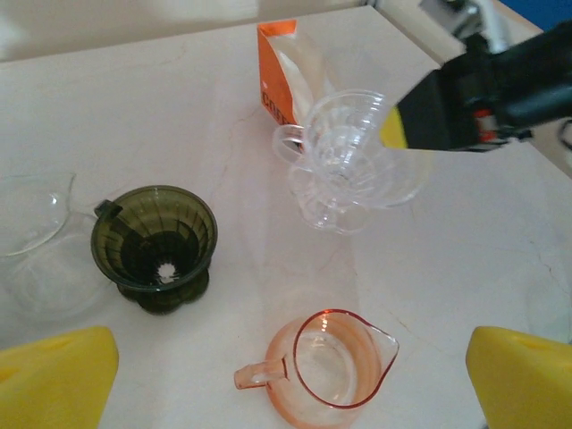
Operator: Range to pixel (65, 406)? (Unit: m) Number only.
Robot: 0.075
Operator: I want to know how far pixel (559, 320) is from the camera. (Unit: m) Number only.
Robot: 0.426
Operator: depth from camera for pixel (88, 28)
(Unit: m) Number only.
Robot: 0.538
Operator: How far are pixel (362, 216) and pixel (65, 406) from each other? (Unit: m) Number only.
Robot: 0.415
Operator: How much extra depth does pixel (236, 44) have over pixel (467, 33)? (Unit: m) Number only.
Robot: 0.380
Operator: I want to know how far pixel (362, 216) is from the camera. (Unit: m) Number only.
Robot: 0.461
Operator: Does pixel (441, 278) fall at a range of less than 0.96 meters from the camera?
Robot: yes
